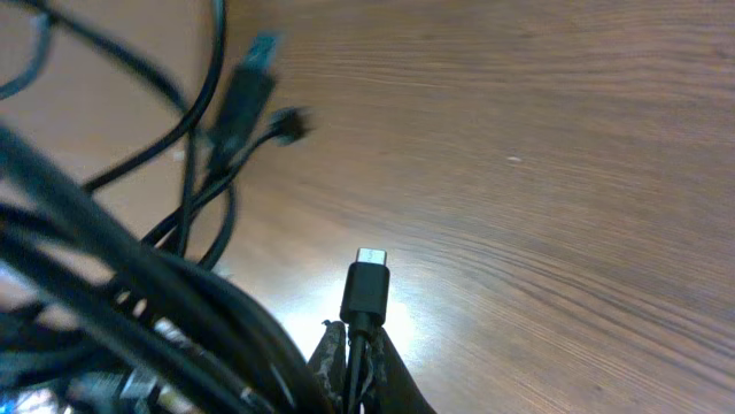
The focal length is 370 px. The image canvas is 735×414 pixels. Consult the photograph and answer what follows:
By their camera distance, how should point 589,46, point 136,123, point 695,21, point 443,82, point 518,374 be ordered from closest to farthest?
1. point 695,21
2. point 589,46
3. point 518,374
4. point 443,82
5. point 136,123

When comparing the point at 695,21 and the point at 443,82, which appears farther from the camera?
the point at 443,82

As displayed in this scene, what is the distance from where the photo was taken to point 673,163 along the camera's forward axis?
239 millimetres

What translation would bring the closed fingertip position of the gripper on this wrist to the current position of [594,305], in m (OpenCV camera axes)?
(0.167, 0.037, 0.174)

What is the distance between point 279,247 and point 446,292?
0.939 ft

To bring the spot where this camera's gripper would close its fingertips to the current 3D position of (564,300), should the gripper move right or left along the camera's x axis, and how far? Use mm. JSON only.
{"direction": "right", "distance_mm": 153}

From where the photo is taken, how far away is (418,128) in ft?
1.253

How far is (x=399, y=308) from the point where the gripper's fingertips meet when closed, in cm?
30.9

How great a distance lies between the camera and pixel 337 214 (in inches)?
18.37

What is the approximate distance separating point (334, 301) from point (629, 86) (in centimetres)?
36.7

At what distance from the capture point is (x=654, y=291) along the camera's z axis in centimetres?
24.4

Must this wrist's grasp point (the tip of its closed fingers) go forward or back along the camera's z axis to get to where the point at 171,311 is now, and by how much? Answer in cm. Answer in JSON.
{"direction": "back", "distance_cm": 2.7}

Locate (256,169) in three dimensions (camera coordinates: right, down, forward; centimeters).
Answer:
(-17.5, -5.9, 60.6)

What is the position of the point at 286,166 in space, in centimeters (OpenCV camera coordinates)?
(-11.4, -5.8, 54.7)

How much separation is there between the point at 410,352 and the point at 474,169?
19.6 centimetres

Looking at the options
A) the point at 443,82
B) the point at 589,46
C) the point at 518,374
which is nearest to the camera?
the point at 589,46

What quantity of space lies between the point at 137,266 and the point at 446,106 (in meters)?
0.334

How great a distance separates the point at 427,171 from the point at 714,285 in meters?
0.226

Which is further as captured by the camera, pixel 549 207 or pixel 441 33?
pixel 441 33

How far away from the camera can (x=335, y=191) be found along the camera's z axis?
1.540 feet

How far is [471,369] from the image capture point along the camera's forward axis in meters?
0.335

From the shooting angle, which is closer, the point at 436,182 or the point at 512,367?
the point at 512,367

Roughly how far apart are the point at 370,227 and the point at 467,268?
12.7cm

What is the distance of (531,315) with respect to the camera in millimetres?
300

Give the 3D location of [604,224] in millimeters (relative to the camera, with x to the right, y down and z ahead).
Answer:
(172, 13, 265)

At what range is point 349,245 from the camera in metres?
0.449

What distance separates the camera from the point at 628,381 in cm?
25.3
